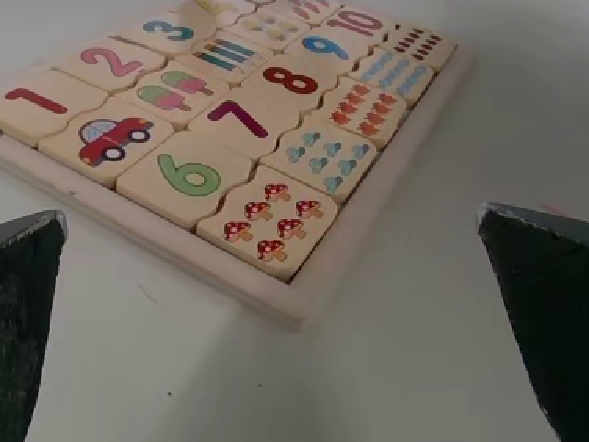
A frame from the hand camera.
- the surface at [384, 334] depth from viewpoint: 6in
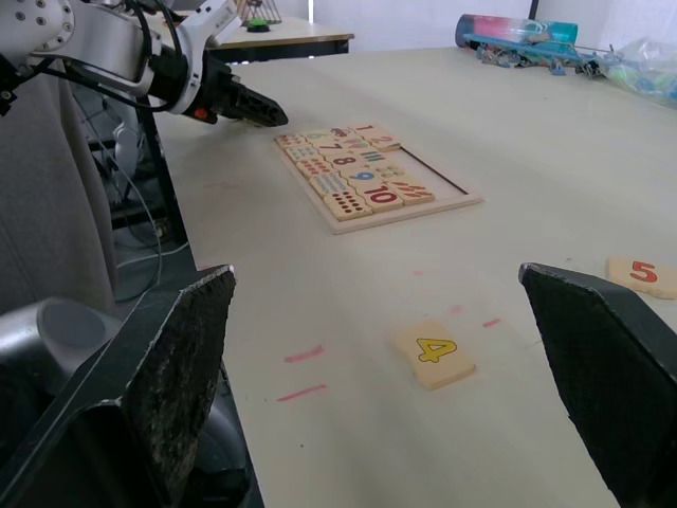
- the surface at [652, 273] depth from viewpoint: 10in
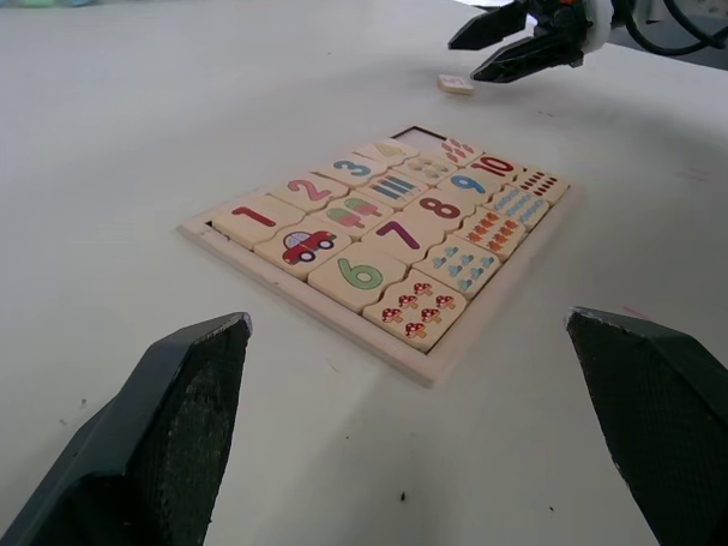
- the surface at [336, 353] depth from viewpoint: 6in
